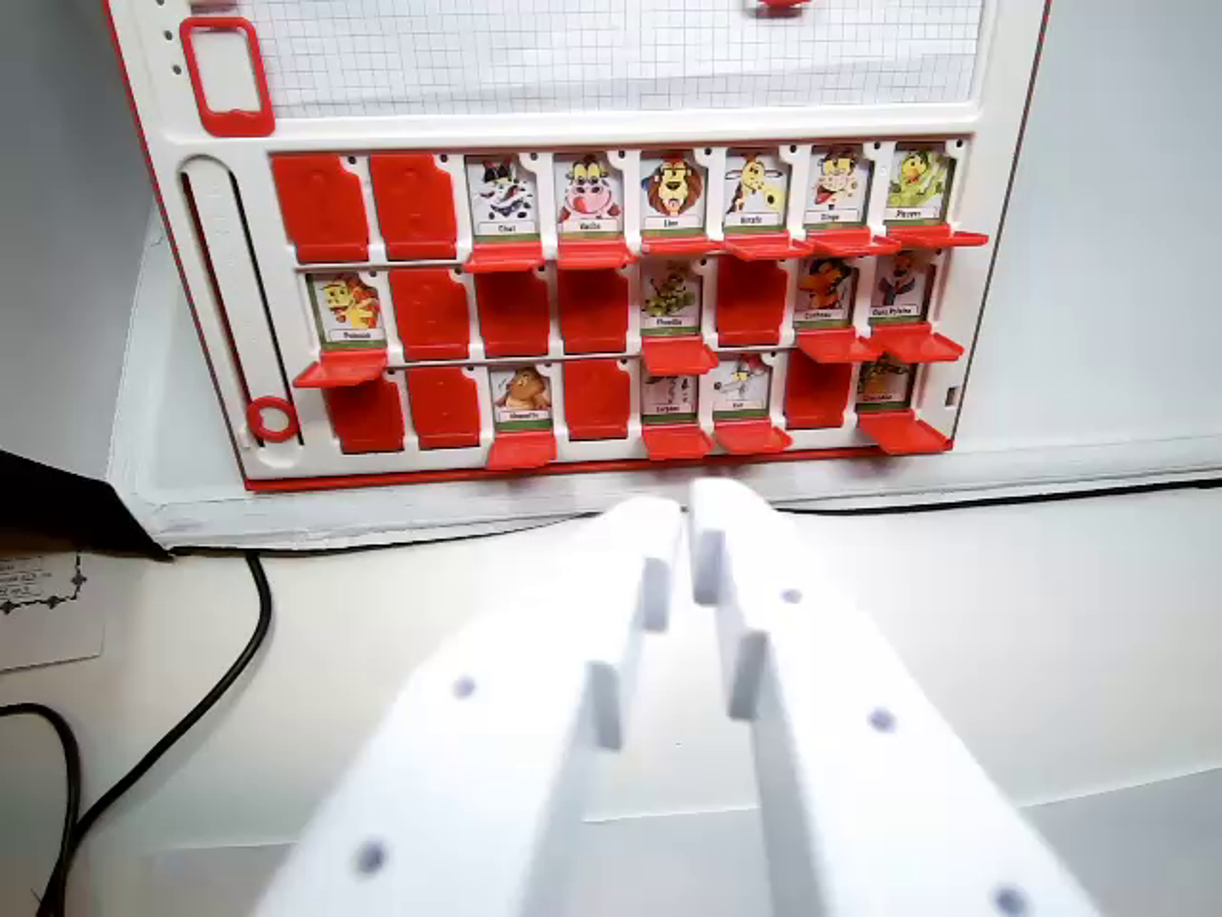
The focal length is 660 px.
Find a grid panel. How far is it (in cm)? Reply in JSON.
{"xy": [611, 48], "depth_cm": 22.7}
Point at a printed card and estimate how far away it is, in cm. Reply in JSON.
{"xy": [39, 602], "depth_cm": 27.7}
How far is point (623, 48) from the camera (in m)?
0.23
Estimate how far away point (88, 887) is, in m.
0.24
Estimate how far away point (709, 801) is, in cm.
26.8
